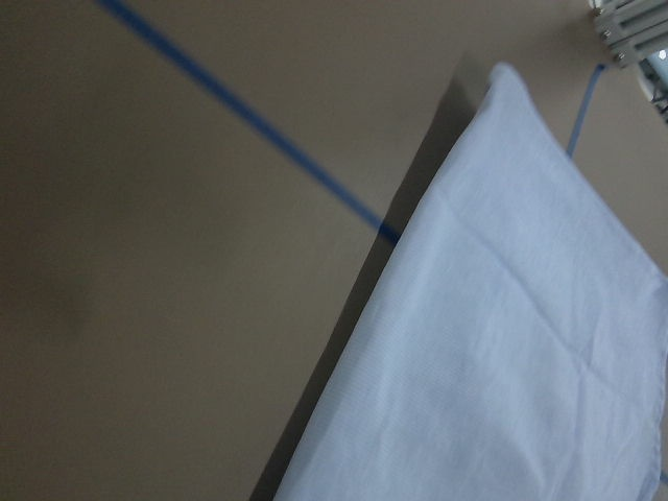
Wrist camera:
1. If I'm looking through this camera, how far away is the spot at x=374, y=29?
~34.4 centimeters
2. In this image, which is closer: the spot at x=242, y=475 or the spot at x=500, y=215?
The spot at x=242, y=475
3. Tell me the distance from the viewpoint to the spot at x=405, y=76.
~35.5 centimeters
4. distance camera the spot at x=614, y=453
~42.9 centimeters
